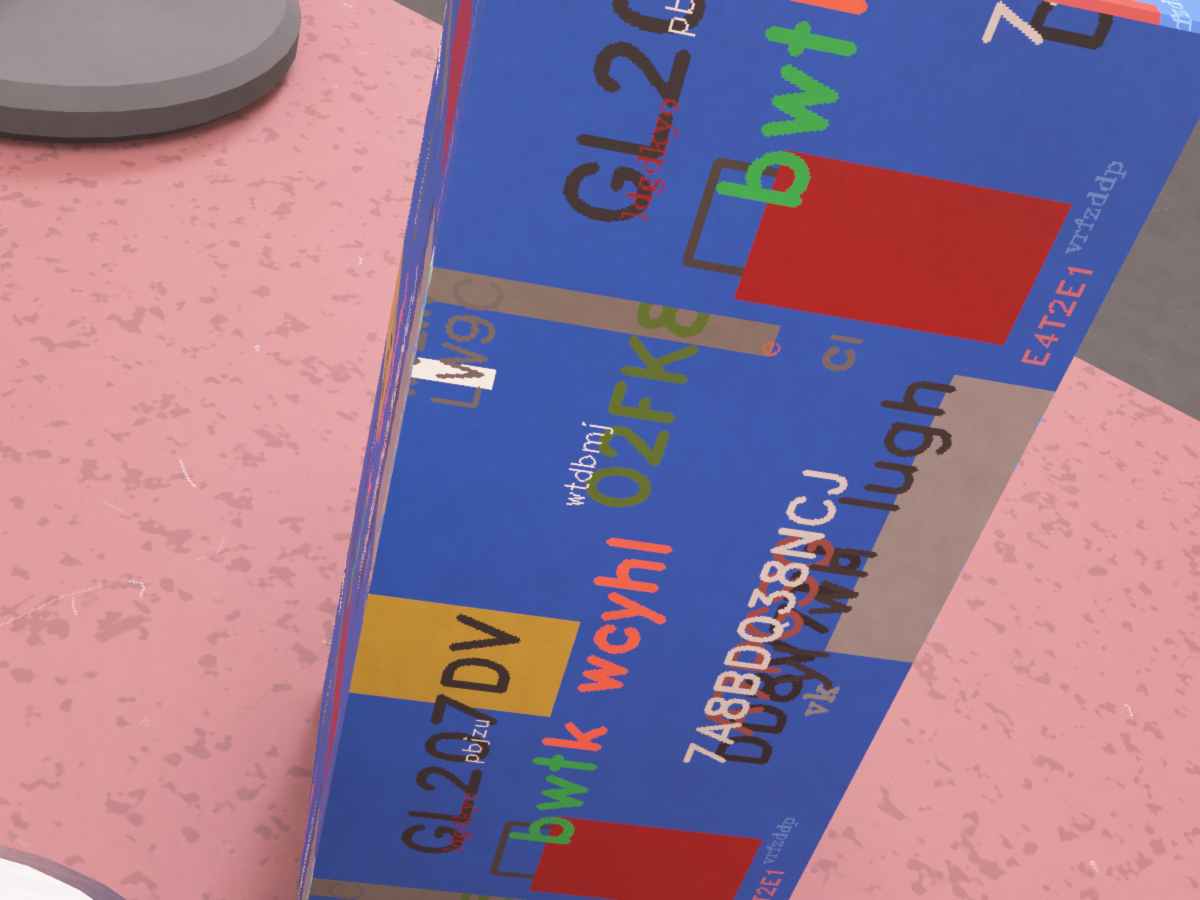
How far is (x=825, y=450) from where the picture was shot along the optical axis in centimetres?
18.3

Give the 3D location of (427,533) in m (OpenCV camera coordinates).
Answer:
(-0.020, 0.010, 0.189)

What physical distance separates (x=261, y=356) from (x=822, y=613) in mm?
231

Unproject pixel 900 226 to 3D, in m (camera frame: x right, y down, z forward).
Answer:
(0.030, -0.023, 0.164)

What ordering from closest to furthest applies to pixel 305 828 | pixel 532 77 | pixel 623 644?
1. pixel 532 77
2. pixel 623 644
3. pixel 305 828

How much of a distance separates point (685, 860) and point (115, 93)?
0.299 metres

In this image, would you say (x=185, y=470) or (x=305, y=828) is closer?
(x=305, y=828)

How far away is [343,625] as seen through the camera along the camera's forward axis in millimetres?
262

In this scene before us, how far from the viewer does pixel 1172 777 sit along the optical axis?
14.17 inches

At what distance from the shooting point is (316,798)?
26.5cm

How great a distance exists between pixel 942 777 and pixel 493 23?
239mm

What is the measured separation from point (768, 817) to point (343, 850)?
2.37 inches

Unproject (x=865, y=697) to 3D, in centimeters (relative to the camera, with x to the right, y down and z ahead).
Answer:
(3.5, 3.2, 21.1)

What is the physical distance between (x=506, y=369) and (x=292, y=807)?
0.155m

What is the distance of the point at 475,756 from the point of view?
21.6 cm

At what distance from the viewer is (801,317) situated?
0.171 meters

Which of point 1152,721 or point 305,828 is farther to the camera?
point 1152,721

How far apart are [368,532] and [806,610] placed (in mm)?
62

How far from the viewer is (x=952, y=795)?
1.119 feet

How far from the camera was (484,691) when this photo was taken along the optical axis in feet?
0.680

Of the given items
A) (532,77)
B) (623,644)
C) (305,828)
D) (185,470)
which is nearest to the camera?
(532,77)

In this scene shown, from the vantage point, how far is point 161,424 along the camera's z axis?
371 millimetres

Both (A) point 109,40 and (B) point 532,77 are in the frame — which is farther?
(A) point 109,40
